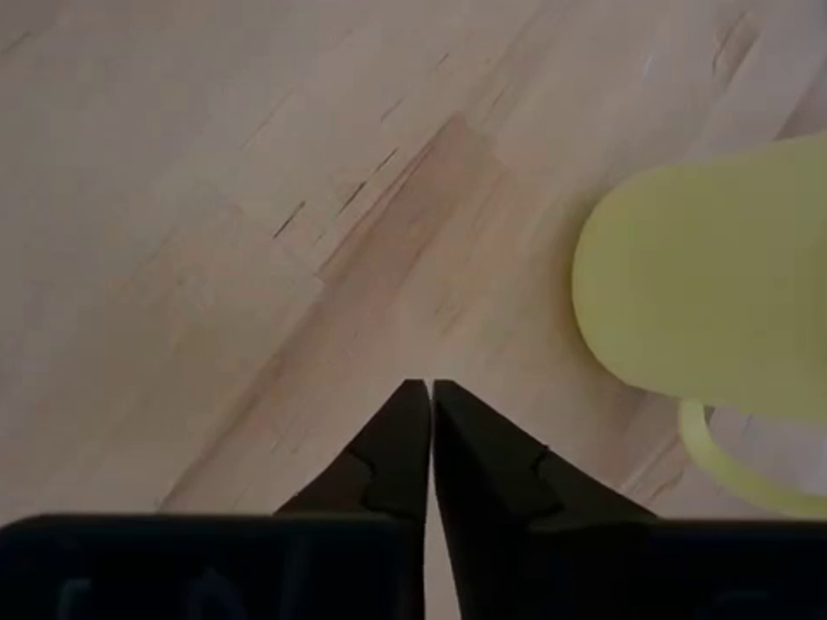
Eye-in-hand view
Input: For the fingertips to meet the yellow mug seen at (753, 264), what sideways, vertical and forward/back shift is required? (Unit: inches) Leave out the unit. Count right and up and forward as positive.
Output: [3, 1, 2]
